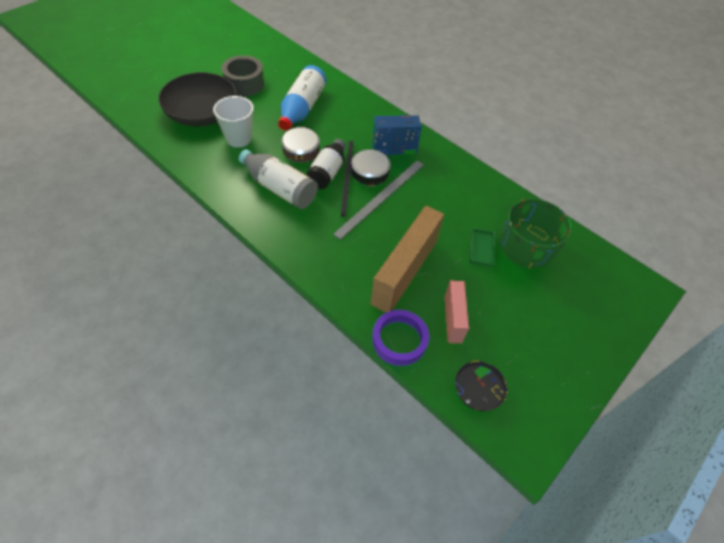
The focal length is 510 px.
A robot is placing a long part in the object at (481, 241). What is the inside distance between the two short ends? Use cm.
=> 8.0 cm
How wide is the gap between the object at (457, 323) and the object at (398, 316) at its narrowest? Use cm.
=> 3.8 cm
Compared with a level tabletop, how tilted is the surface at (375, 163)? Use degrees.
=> 0 degrees
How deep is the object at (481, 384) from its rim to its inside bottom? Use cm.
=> 1.2 cm
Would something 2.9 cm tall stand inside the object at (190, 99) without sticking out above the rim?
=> Yes
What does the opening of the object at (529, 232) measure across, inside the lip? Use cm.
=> 11.7 cm
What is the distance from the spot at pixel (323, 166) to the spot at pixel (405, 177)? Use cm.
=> 19.0 cm
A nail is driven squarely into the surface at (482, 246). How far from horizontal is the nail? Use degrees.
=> 90 degrees
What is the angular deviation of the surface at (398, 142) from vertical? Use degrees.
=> 0 degrees
